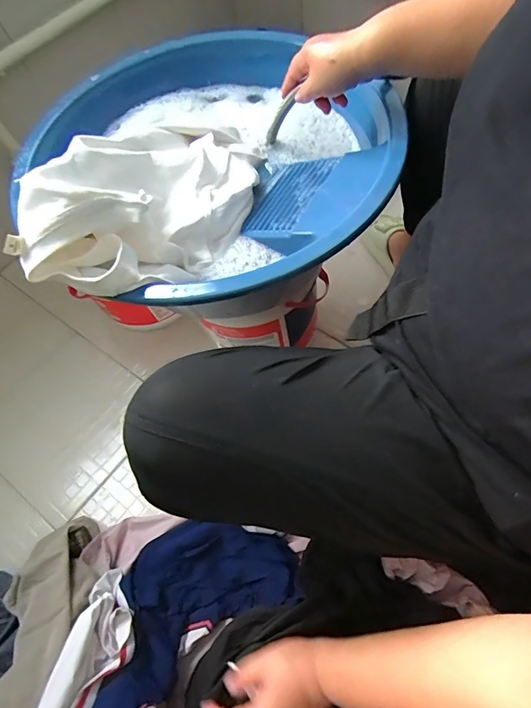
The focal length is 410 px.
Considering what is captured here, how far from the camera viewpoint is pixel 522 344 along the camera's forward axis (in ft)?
0.569

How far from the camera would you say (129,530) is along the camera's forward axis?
0.726 m

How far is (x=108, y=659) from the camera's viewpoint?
57.0 centimetres

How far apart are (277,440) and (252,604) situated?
46.7cm

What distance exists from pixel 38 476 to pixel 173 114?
2.333 ft

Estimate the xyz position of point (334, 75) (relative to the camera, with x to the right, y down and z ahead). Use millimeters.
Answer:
(81, -307, 477)

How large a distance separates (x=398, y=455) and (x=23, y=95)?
1.086 meters

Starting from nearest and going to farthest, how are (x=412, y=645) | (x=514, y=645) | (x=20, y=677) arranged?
(x=514, y=645), (x=412, y=645), (x=20, y=677)

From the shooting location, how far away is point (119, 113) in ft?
2.217

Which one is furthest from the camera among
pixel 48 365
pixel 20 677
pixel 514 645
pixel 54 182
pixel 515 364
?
pixel 48 365

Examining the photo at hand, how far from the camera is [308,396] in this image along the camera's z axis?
309 millimetres

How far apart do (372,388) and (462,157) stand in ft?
0.537

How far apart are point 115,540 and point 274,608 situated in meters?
0.307

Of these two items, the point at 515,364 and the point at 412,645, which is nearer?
the point at 515,364

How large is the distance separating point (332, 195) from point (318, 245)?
0.105m

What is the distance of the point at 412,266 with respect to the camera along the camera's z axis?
34.7cm

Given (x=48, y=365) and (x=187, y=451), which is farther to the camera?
(x=48, y=365)

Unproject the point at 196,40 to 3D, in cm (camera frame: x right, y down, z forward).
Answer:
(-9.6, -46.6, 66.9)

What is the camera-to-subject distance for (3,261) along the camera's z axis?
3.691 feet

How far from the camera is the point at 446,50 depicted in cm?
41.6

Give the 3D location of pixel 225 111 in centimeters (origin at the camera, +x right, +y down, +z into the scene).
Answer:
(-5.5, -37.5, 68.7)

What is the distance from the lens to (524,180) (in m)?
0.190
